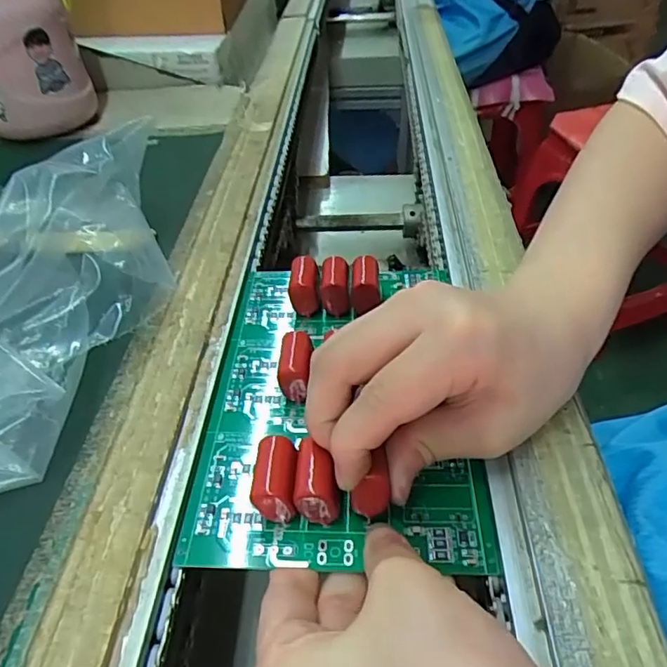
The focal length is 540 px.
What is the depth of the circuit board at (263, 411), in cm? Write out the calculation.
Endpoints: (172, 564), (502, 564)
Real span ≈ 16.1 cm
Span in pixels = 502 − 172 = 330 px
Depth = focal length × real span / span in pixels = 540 × 16.1 / 330 = 26.3 cm
